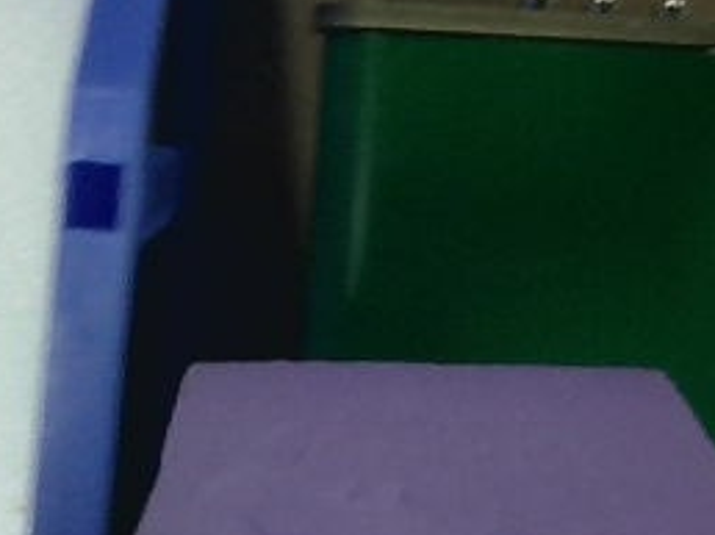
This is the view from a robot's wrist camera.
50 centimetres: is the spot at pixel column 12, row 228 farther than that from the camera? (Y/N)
N
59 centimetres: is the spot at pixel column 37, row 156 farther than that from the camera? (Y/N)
N
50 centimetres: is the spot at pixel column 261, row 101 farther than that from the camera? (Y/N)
N
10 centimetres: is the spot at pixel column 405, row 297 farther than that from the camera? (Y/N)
Y
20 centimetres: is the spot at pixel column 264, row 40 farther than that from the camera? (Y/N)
Y
